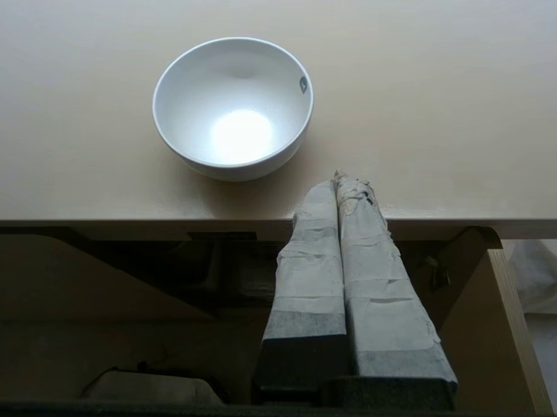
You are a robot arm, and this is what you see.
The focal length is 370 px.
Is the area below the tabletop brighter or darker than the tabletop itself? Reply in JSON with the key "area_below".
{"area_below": "darker"}
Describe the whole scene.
A plain white bowl sits on a pale tabletop near its front edge. A gripper with two fingers wrapped in worn, light-coloured tape reaches up from the bottom of the view towards the table. Below the tabletop is a dark, shadowy space with a wooden panel on the right.
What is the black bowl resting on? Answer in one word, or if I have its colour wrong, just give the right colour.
White
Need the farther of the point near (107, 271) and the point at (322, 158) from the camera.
point near (107, 271)
